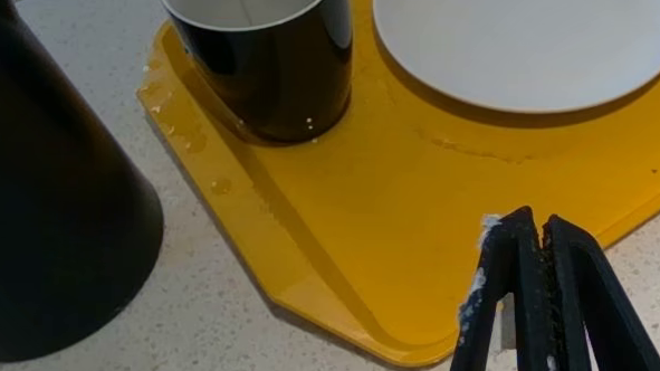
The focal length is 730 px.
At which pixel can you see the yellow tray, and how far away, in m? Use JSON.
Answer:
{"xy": [360, 224], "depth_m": 0.417}

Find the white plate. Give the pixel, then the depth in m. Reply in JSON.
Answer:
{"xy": [533, 2], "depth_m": 0.490}

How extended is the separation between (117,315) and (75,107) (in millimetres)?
111

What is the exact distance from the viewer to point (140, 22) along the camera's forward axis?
55.2 centimetres

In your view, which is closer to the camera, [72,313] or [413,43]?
[72,313]

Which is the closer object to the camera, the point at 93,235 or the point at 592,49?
the point at 93,235

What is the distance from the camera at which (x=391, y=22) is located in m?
0.492

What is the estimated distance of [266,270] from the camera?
375 millimetres

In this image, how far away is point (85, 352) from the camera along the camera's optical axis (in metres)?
0.403

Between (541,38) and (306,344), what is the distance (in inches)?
9.78

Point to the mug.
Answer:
(264,25)

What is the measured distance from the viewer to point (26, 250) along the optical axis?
14.22 inches

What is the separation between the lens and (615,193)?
0.401 metres

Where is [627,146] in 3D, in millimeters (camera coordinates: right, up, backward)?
(177, 24, -419)

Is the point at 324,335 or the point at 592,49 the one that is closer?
the point at 324,335

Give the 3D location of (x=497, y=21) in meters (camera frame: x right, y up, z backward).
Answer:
(0.111, 0.108, -0.484)

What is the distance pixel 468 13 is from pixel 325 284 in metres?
0.226

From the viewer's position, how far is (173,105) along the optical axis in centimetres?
44.9

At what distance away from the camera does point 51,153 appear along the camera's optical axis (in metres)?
0.357

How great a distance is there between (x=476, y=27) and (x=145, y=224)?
0.239m
